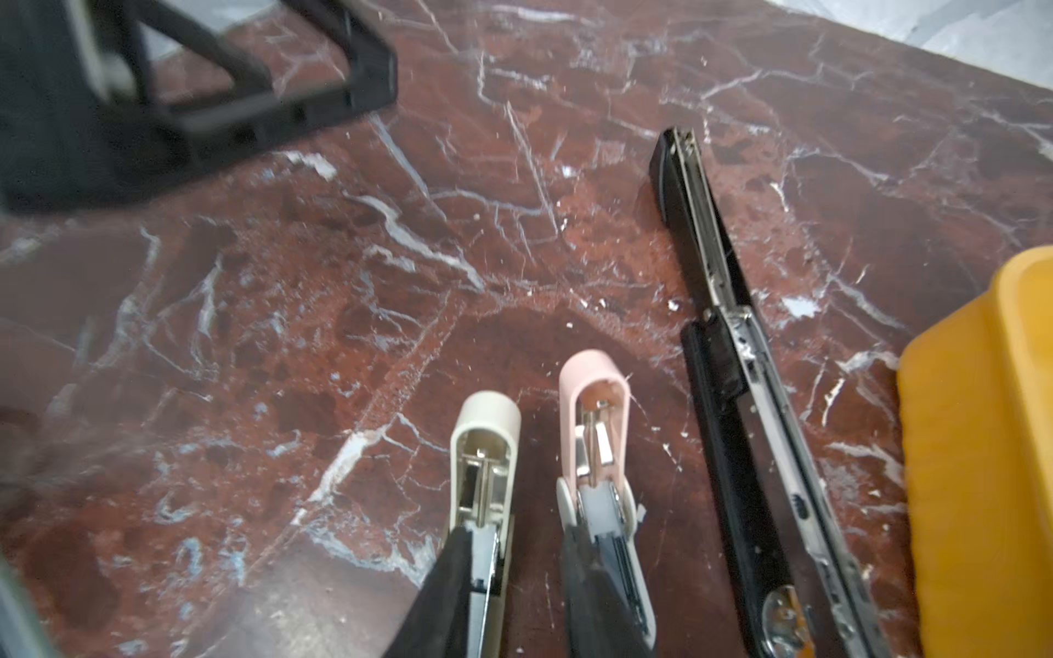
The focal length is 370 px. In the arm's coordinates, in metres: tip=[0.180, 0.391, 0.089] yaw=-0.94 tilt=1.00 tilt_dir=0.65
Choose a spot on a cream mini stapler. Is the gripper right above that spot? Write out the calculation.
Cream mini stapler: at (484, 439)
Spot straight below the gripper: (513, 551)
Gap right in the picture ≈ -0.009 m
Gap up in the picture ≈ 0.029 m
Picture right, in the arm's axes = (cos(yaw), sin(yaw)) = (cos(-0.94), sin(-0.94)) = (0.590, -0.808)
Picture up, in the arm's axes = (-sin(yaw), cos(yaw)) = (0.808, 0.590)
Move = gap right × picture right + gap up × picture up = -0.009 × (0.590, -0.808) + 0.029 × (0.808, 0.590) = (0.018, 0.024) m
Goal = tip + move = (0.180, 0.391) + (0.018, 0.024) = (0.198, 0.415) m
Distance to move = √(0.018² + 0.024²) = 0.030 m
Lined up (within 0.02 m)? 0.030 ≥ 0.02, so no
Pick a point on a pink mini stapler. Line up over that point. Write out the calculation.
Pink mini stapler: at (595, 410)
Spot straight below the gripper: (513, 551)
Gap right in the picture ≈ 0.031 m
Gap up in the picture ≈ 0.042 m
Picture right, in the arm's axes = (cos(yaw), sin(yaw)) = (cos(-0.94), sin(-0.94)) = (0.590, -0.808)
Picture up, in the arm's axes = (-sin(yaw), cos(yaw)) = (0.808, 0.590)
Move = gap right × picture right + gap up × picture up = 0.031 × (0.590, -0.808) + 0.042 × (0.808, 0.590) = (0.052, 0.000) m
Goal = tip + move = (0.180, 0.391) + (0.052, 0.000) = (0.232, 0.391) m
Distance to move = √(0.052² + 0.000²) = 0.052 m
Lined up before the move (within 0.02 m)? 0.052 ≥ 0.02, so no
